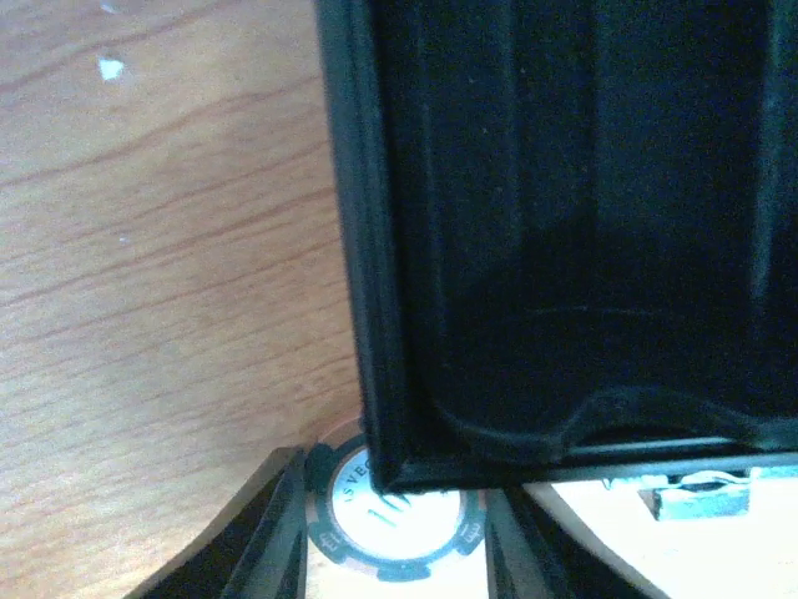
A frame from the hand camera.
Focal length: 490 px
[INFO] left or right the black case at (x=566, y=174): Right
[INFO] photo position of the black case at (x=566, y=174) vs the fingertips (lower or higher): Higher
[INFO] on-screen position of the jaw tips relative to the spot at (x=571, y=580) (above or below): Above
